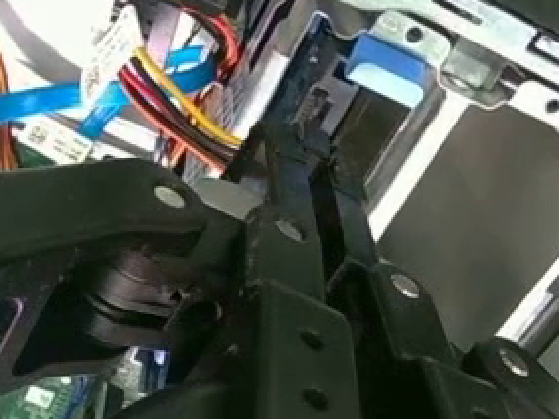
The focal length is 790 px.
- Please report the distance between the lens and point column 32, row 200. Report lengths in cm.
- 9 cm
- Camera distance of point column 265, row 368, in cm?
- 8 cm
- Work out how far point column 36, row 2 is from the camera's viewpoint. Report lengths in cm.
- 31 cm
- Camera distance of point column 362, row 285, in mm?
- 130 mm
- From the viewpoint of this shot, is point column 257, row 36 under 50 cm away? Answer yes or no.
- yes
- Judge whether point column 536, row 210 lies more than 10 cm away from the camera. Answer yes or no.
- yes
